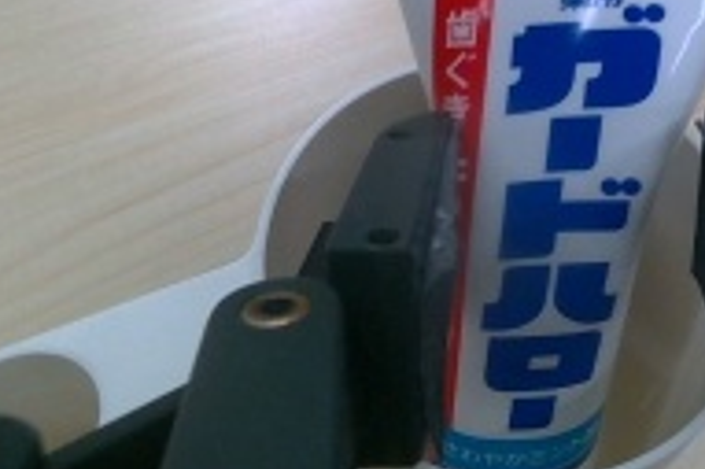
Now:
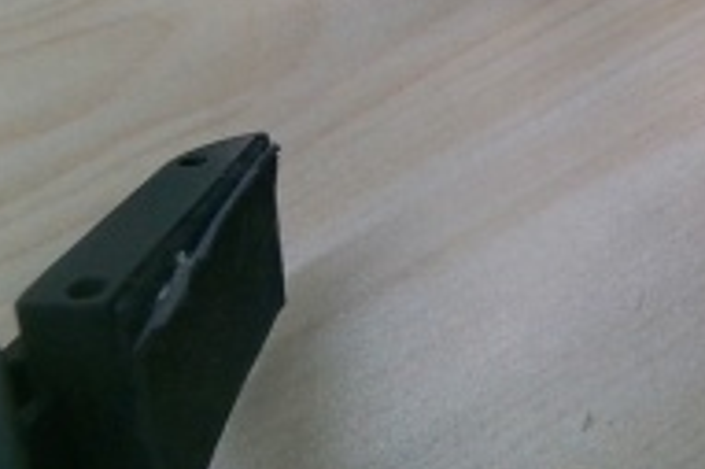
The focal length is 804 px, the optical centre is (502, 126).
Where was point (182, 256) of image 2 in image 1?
on the gripper
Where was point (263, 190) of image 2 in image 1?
on the gripper
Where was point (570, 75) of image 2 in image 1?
out of view
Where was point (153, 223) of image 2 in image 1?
on the gripper
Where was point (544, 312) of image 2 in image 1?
out of view
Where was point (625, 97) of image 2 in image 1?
out of view
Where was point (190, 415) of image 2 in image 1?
on the gripper
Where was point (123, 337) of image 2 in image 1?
on the gripper
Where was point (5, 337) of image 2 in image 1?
on the gripper
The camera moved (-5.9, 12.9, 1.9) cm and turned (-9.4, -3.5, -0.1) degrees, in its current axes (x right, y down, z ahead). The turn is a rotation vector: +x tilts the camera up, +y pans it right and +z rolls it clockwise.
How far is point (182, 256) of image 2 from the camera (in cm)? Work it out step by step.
In image 1: it moves with the camera, so can't triangulate
Depth by eye ~ 7.2 cm
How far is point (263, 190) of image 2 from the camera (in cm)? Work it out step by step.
In image 1: it moves with the camera, so can't triangulate
Depth by eye ~ 8.9 cm
